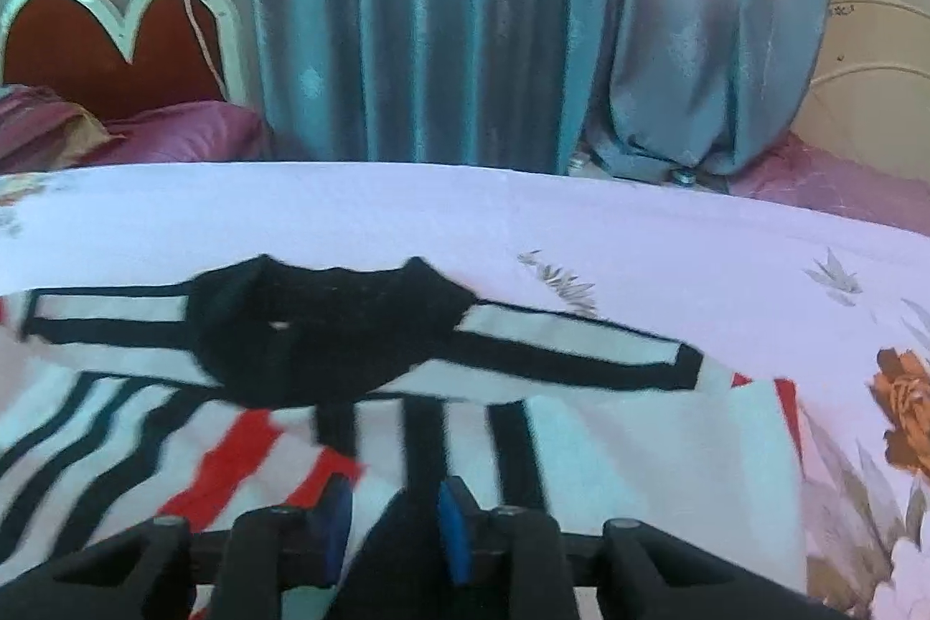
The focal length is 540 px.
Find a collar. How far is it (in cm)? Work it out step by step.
Position in the image: (280, 334)
Endpoints: (188, 330), (450, 333)
Apparent span = √((450 − 188)² + (333 − 330)²) = 262 px
Actual span ≈ 13.8 cm
Distance from the camera = focal length × actual span / apparent span = 540 × 13.8 / 262 = 28.4 cm
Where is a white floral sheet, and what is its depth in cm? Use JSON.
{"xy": [17, 234], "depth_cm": 38.8}
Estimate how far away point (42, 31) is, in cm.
127.3
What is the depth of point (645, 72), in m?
1.048
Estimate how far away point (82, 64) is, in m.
1.351
